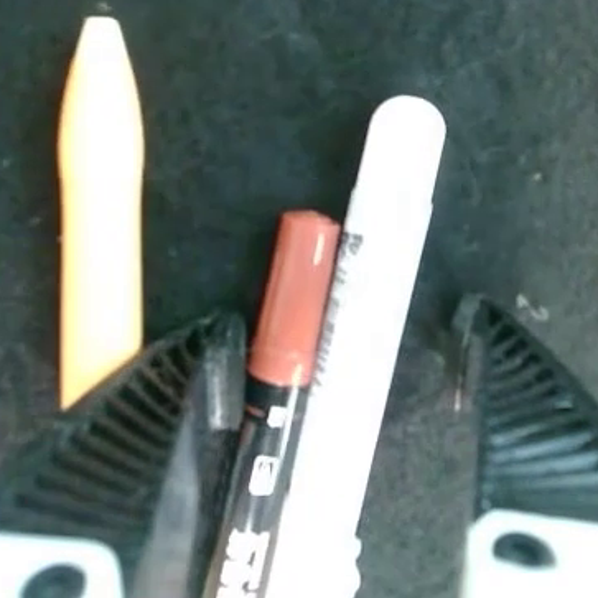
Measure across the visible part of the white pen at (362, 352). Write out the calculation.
Real span ~ 1.4 cm
Edge pixels: (319, 343), (395, 359)
Span in the image = sqrt((395 - 319)**2 + (359 - 343)**2) = 78 px
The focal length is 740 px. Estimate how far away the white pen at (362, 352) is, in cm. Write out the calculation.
Depth = focal length * real span / span in the image = 740 * 1.4 / 78 = 13.3 cm
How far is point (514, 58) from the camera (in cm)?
14.0
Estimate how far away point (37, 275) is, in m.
0.128
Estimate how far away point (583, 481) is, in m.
0.087
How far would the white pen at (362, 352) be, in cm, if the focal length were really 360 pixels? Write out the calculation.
Depth = focal length * real span / span in the image = 360 * 1.4 / 78 = 6.5 cm
